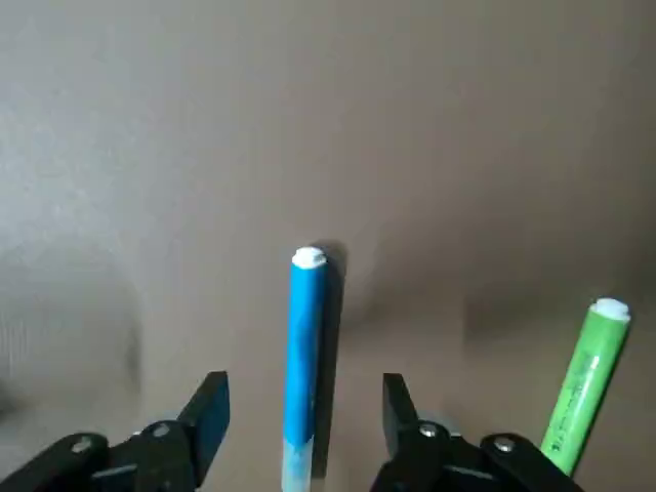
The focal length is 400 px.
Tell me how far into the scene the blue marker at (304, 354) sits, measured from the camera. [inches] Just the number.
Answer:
7.2
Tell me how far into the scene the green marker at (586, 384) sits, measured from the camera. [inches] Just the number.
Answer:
7.2
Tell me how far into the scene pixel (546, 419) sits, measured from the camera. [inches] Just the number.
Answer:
7.8
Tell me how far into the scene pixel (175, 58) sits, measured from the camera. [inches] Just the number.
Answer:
6.3
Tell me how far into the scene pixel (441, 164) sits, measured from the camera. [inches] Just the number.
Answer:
6.6
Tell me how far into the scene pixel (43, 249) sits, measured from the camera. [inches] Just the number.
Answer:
7.3
